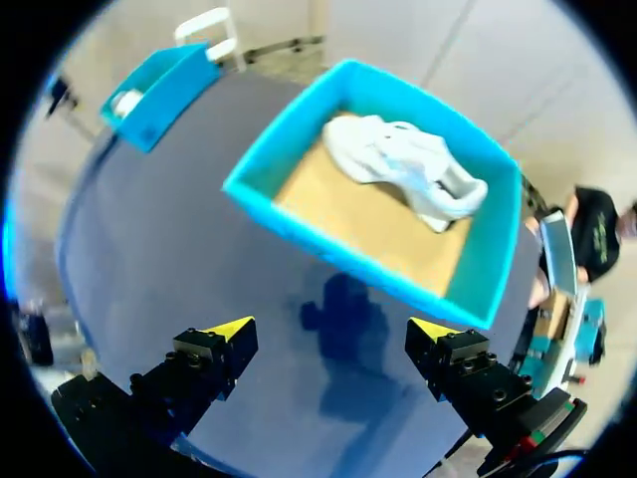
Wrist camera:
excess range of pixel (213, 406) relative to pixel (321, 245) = 4cm
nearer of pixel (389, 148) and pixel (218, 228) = pixel (389, 148)
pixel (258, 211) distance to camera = 24cm
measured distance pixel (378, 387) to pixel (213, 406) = 33cm
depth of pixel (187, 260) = 32cm
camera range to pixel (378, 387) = 31cm
